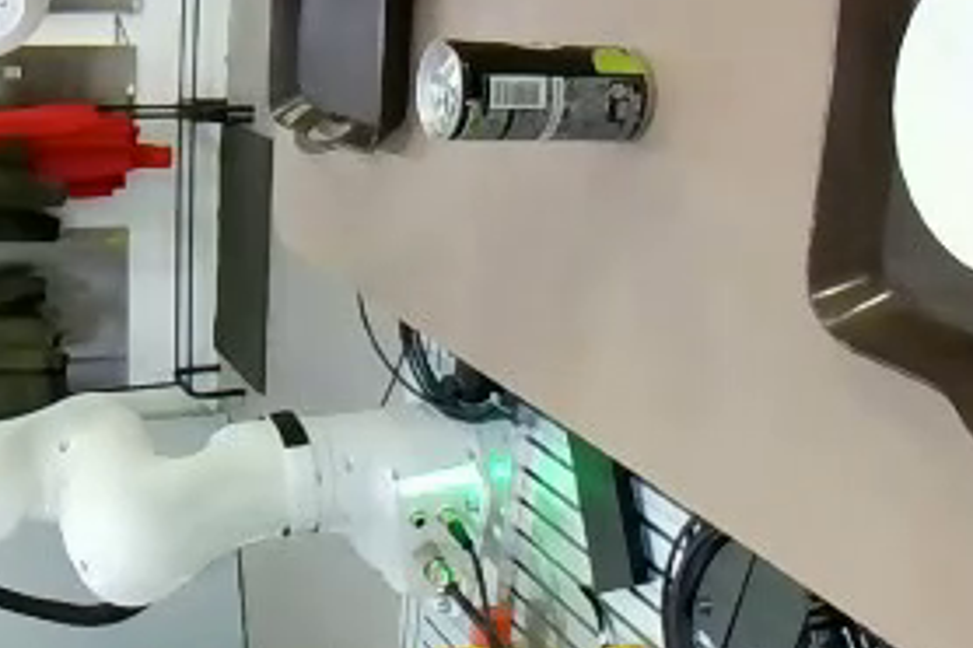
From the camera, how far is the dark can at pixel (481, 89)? 603 millimeters
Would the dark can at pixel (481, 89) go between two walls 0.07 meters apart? yes
